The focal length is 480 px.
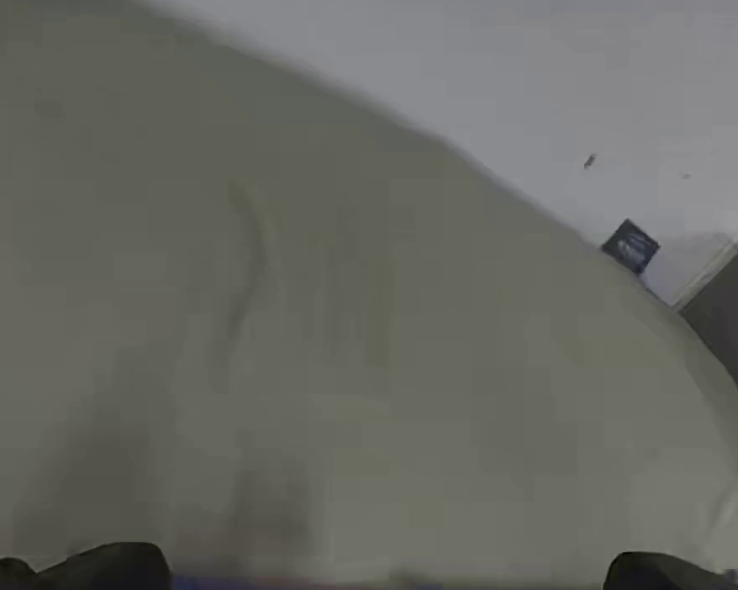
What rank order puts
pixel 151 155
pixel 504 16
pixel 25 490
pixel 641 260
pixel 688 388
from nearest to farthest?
pixel 25 490 < pixel 151 155 < pixel 688 388 < pixel 504 16 < pixel 641 260

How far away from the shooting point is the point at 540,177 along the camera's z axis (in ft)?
3.941

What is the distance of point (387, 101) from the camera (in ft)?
3.600

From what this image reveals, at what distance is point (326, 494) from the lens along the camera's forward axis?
0.265m

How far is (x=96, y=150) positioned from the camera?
0.406 metres

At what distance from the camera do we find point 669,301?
4.550ft

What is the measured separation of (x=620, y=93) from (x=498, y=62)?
0.337 metres

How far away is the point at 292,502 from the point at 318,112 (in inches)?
31.30

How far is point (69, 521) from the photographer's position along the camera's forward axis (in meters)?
0.179

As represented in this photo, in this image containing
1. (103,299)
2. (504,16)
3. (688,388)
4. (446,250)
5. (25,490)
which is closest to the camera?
(25,490)

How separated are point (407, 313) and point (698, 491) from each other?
509 mm

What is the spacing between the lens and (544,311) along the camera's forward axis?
26.52 inches

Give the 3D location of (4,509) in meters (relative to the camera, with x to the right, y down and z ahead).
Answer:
(-0.172, 0.094, 0.164)

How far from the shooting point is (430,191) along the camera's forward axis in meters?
0.821

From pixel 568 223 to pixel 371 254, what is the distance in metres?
0.954

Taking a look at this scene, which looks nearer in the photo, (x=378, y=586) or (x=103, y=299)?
(x=378, y=586)

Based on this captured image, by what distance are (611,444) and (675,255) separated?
1.107 m

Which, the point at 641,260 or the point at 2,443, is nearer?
the point at 2,443

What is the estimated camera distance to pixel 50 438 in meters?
0.203

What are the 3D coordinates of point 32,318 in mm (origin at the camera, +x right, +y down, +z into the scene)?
(-206, 10, 246)

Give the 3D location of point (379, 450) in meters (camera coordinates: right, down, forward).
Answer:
(0.007, 0.105, 0.311)

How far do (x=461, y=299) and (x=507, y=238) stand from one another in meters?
0.350

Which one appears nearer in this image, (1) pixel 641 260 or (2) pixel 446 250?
(2) pixel 446 250
